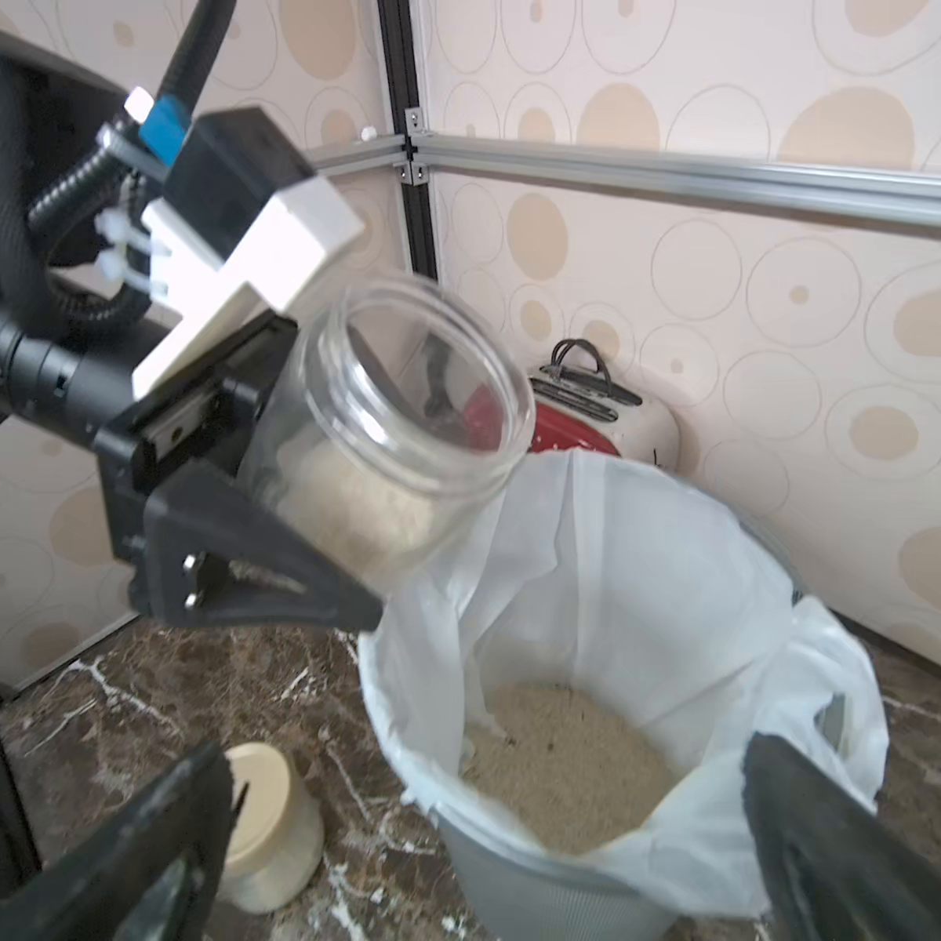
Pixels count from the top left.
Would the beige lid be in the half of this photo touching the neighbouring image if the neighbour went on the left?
yes
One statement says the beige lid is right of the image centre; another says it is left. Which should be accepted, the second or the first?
the second
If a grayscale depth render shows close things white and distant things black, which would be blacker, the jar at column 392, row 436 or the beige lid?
the beige lid
